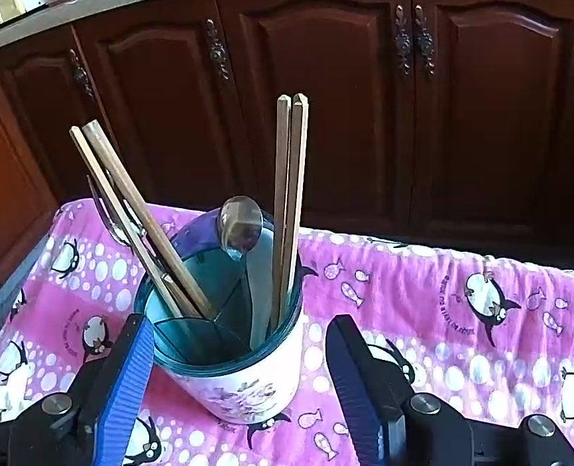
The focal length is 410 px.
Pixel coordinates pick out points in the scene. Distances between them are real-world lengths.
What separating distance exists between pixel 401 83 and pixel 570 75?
0.391m

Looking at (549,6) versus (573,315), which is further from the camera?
(549,6)

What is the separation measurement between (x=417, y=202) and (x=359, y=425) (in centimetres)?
97.5

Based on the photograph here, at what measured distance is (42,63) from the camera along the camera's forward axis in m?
0.925

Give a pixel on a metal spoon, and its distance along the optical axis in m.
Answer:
(241, 225), 0.293 m

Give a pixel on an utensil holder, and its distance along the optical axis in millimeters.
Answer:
(250, 381), 249 millimeters

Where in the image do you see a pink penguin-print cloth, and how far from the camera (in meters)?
(528, 348), 0.304 meters

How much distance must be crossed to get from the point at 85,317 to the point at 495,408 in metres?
0.418

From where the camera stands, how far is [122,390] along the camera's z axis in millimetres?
82

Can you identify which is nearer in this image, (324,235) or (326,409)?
(326,409)

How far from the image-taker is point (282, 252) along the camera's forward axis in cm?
24.7

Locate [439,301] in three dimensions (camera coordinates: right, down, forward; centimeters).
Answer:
(13.5, 6.0, 33.9)

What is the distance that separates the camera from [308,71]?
32.71 inches

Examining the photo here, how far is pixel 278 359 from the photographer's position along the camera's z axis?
0.838ft

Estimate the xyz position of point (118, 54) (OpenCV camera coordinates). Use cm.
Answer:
(-40.4, -44.2, 87.8)

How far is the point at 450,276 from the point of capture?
341 millimetres

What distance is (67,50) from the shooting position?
883 millimetres

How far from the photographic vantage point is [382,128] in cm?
88.4

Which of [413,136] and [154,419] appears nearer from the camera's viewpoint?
[154,419]

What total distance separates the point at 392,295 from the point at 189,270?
17.8cm
